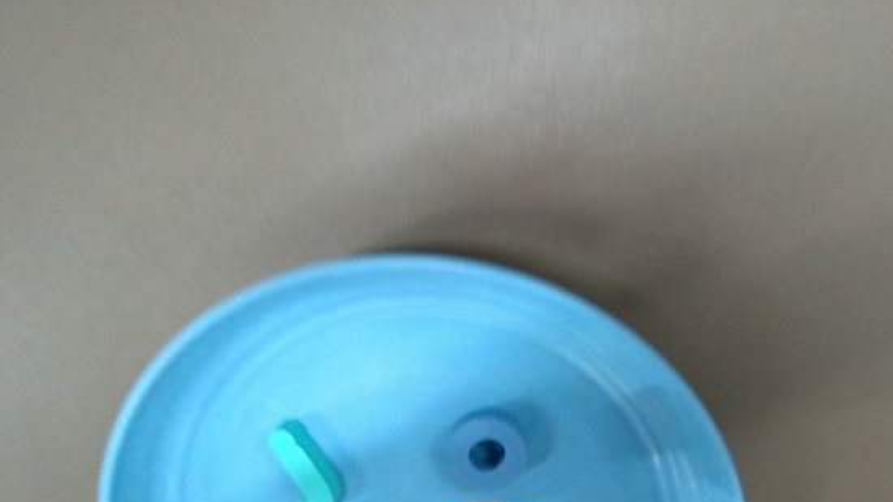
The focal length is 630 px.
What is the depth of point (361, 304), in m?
0.181
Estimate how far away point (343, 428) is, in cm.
20.0
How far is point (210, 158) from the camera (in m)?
0.182
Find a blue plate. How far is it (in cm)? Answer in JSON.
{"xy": [383, 351], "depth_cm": 18.9}
